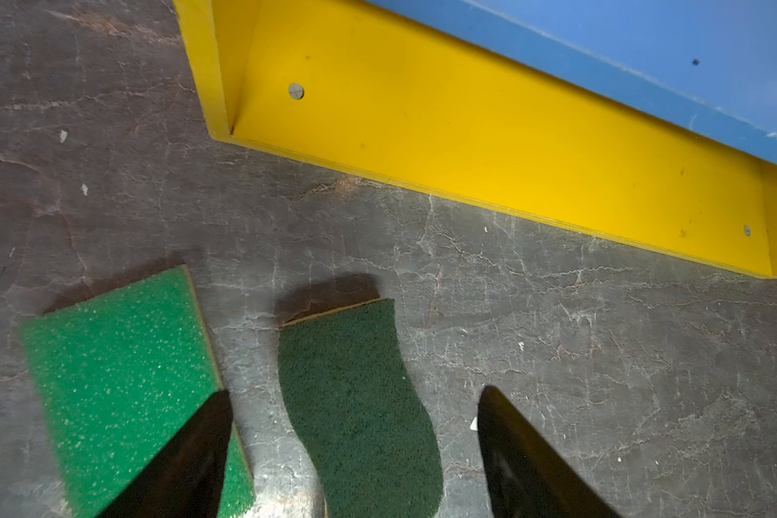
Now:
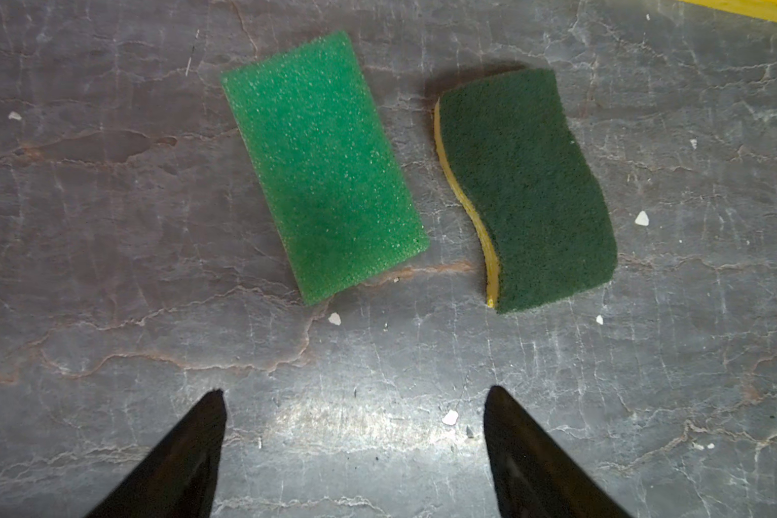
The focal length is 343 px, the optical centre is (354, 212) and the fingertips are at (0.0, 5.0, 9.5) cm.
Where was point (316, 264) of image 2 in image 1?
out of view
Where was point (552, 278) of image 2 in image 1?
out of view
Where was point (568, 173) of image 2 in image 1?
[398, 412]
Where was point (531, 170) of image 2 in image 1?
[361, 414]
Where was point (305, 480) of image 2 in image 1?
out of view
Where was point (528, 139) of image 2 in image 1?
[361, 381]
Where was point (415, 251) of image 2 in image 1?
[238, 513]
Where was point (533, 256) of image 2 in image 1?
[358, 507]
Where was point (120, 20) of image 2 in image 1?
out of view
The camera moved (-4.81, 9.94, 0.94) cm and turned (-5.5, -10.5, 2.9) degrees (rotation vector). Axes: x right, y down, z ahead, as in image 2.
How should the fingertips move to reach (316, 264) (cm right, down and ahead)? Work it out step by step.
Same point in image 1: out of view, so can't triangulate
Depth ≈ 16.4 cm
Right of the camera = (x - centre x) × depth / focal length = (316 - 354) × 16.4 / 343 = -1.8 cm
Down from the camera = (y - centre y) × depth / focal length = (264 - 212) × 16.4 / 343 = 2.5 cm
Offset = (right, down, depth) - fingertips = (-1.8, 2.5, 16.4) - (0.0, 5.0, 9.5) = (-1.8, -2.5, 6.9) cm
Is that point where the fingertips would close? no
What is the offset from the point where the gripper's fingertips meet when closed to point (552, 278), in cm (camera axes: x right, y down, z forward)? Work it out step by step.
Same point in image 1: out of view, so can't triangulate
Depth ≈ 17.1 cm
Right of the camera ≈ 9.9 cm
Down from the camera ≈ 3.1 cm
Offset = (right, down, depth) - fingertips = (9.9, 3.1, 17.1) - (0.0, 5.0, 9.5) = (9.9, -1.9, 7.6) cm
Is that point where the fingertips would close? no
